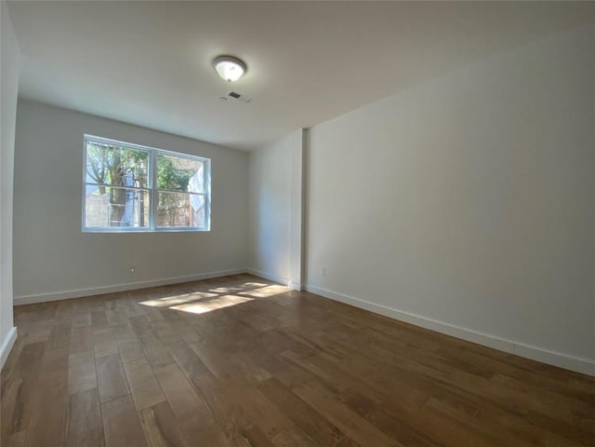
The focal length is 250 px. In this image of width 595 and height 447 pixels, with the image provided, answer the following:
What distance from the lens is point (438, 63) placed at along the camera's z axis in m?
2.39

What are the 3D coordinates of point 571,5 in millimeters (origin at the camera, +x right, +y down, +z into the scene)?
(1882, -1498, 1730)

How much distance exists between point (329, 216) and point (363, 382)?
92.5 inches

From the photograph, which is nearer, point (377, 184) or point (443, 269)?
point (443, 269)

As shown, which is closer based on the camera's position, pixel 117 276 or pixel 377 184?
pixel 377 184

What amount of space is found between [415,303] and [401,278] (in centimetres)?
29

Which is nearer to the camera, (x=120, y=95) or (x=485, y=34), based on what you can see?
(x=485, y=34)

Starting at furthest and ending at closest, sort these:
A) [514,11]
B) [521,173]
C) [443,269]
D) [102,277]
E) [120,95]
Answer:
[102,277] > [120,95] > [443,269] > [521,173] > [514,11]

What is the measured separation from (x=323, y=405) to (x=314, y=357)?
1.86 feet

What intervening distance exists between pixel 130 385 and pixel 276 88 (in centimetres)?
300

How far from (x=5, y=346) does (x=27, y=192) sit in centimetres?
220

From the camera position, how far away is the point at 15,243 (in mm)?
3160

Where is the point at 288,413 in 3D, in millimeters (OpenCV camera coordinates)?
(-51, 1099, 1463)

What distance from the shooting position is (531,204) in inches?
82.4

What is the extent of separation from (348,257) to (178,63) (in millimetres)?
2927

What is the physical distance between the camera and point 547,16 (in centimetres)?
183

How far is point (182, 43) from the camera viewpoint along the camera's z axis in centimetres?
214

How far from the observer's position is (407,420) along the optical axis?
1.42 meters

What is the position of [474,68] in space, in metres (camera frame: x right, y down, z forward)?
(1.68, -1.47, 2.39)

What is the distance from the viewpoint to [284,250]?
4.65m

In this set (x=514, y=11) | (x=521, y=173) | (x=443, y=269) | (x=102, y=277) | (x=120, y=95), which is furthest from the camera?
(x=102, y=277)

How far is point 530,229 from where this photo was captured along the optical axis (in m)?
2.10

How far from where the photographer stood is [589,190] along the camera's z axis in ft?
6.12
